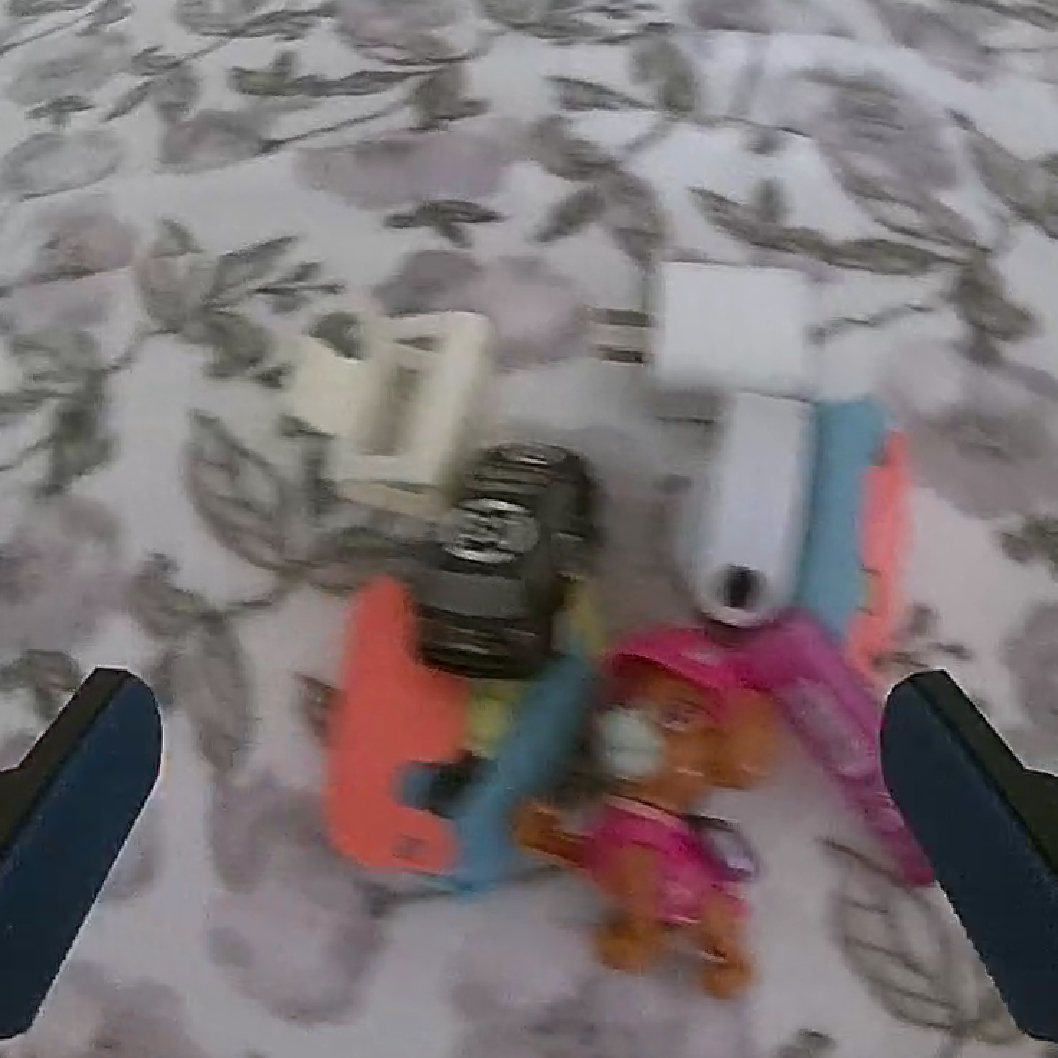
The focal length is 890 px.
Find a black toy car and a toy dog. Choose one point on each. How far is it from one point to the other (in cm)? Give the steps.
Black toy car: at (513, 557), depth ≈ 18.4 cm
Toy dog: at (664, 824), depth ≈ 17.3 cm
Difference across the image ≈ 6.5 cm
Depth difference = 18.4 - 17.3 = 1.1 cm
Total distance = √(difference across the image² + depth difference²) = √(6.5² + 1.1²) = 6.6 cm
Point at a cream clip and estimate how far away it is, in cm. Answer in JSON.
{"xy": [398, 392], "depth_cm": 23.3}
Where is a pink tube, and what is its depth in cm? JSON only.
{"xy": [822, 730], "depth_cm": 17.5}
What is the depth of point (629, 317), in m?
0.264
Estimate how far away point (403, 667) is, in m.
0.201
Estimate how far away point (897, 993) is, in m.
0.168
